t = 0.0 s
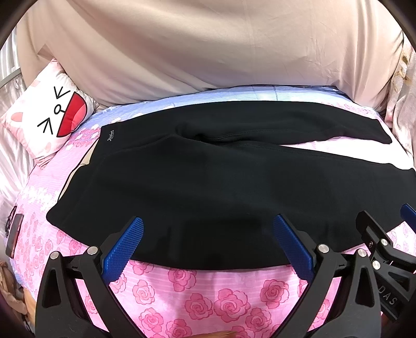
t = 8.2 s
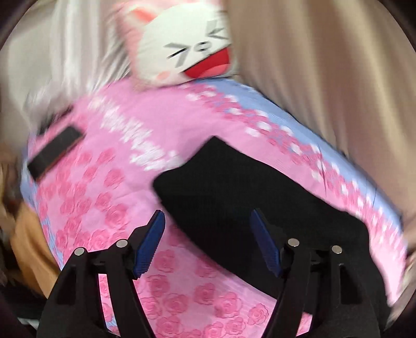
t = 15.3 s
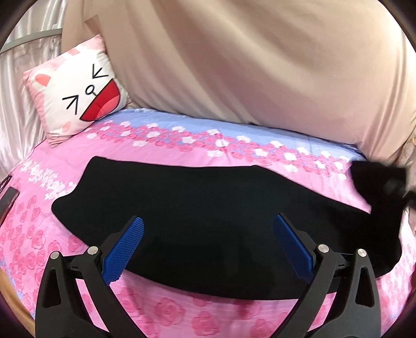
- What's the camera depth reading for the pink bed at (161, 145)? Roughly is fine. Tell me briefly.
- 38cm, roughly.
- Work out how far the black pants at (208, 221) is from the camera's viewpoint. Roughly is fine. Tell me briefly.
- 21cm or so.
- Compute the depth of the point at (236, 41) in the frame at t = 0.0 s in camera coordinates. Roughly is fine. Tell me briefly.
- Maybe 29cm.
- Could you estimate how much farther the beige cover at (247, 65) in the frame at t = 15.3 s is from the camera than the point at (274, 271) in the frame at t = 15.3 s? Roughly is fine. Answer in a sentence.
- The gap is 17cm.
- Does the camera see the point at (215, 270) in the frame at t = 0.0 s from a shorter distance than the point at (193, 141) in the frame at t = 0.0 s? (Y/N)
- Y
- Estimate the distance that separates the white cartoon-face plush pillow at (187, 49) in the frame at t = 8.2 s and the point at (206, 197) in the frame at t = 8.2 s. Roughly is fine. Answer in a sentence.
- I get 40cm.
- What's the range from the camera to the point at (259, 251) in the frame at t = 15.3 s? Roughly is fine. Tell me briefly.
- Roughly 18cm from the viewpoint.
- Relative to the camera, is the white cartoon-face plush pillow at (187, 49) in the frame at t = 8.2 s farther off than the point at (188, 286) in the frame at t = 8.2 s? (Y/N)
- Y
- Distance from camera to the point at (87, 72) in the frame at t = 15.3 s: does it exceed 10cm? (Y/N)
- Y
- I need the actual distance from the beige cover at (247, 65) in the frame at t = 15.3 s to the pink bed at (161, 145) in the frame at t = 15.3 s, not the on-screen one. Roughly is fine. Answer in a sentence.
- It comes to 30cm.
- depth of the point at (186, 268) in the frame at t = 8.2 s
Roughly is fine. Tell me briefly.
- Maybe 17cm.
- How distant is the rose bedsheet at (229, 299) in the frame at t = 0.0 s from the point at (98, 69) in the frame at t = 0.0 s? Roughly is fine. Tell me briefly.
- Around 65cm, point to point.
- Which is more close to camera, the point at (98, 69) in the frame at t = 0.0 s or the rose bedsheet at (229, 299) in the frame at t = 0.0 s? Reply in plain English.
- Looks like the rose bedsheet at (229, 299) in the frame at t = 0.0 s.
